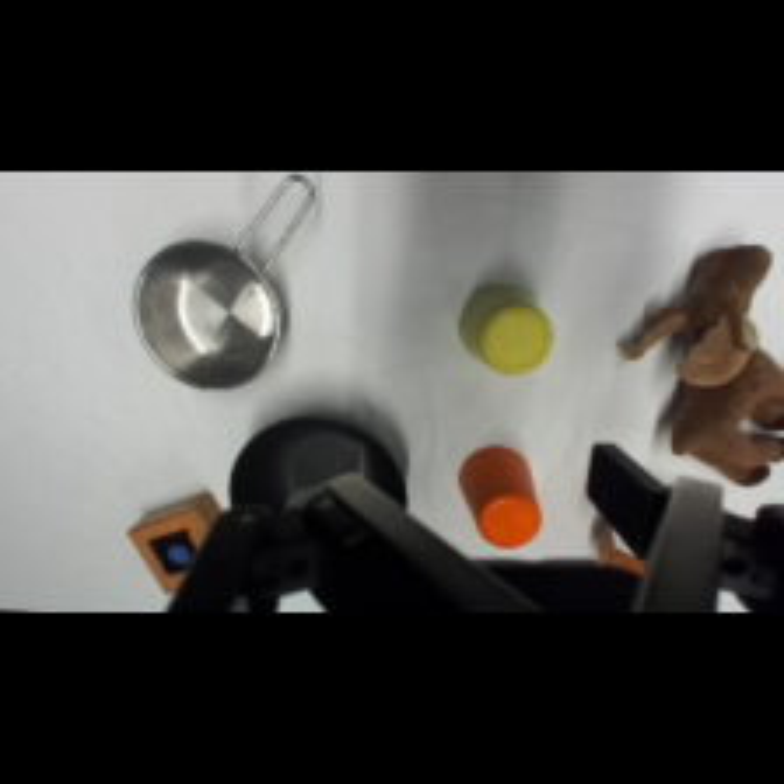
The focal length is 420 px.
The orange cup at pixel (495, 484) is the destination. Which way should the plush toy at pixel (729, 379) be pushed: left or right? left
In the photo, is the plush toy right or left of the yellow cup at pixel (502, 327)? right
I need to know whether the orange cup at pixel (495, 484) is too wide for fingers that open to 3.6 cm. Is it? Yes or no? Yes.
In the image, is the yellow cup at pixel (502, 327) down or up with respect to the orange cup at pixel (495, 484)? up
